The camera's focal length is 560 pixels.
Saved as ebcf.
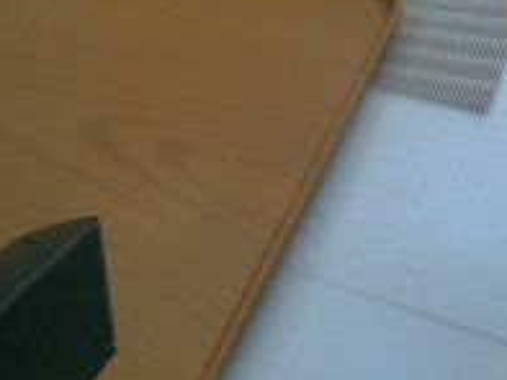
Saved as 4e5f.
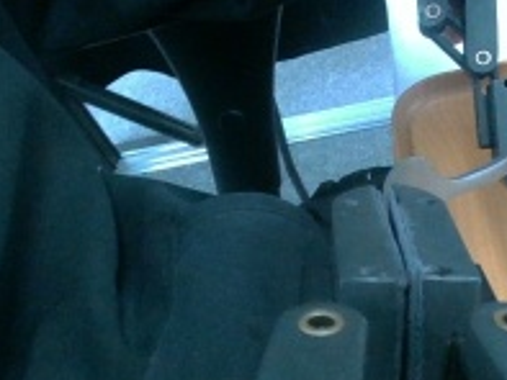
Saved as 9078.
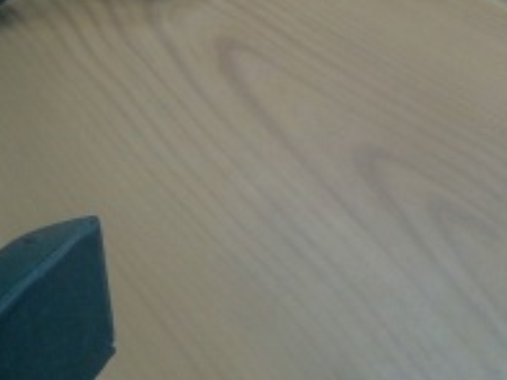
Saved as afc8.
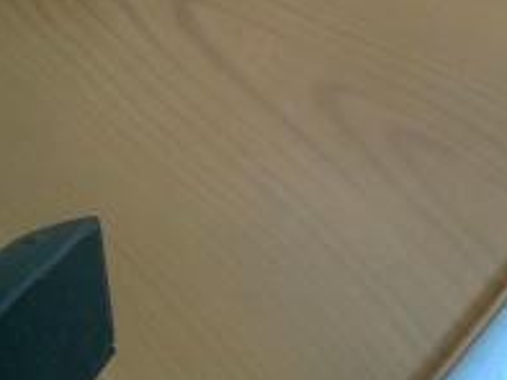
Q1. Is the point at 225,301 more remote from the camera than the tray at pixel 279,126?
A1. No.

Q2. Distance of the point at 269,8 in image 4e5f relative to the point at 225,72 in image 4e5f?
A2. ~0.098 m

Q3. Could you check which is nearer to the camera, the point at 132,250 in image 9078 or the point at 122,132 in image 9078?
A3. The point at 132,250 in image 9078 is closer.

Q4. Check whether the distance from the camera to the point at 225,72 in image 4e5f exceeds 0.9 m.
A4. No.

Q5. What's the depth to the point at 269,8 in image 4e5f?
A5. Its depth is about 0.385 m.

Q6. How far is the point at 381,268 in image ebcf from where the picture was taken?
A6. It's roughly 0.191 m from the lens.

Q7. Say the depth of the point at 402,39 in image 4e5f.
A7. 0.388 m.

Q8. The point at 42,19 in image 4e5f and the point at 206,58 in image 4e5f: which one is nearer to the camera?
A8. The point at 42,19 in image 4e5f is in front.

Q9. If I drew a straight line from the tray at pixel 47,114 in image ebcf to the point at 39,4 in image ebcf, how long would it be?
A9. Looks like 0.083 m.

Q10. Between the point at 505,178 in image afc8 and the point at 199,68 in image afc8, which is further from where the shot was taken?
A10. The point at 199,68 in image afc8 is further away.

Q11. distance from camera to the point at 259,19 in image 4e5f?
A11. The camera is 0.437 m from the point at 259,19 in image 4e5f.

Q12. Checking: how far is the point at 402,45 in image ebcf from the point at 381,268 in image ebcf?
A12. Estimated: 0.108 m.

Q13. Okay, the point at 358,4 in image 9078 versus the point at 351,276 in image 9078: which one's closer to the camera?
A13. It's the point at 351,276 in image 9078.

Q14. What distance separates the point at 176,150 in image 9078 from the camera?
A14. Maybe 0.248 m.

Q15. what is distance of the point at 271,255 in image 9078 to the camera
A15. I'd estimate 0.209 m.

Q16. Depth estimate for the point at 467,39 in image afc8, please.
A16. Roughly 0.227 m.

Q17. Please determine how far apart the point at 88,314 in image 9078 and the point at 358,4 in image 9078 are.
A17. Close to 0.239 m.

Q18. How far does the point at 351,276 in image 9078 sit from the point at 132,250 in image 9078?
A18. 0.085 m

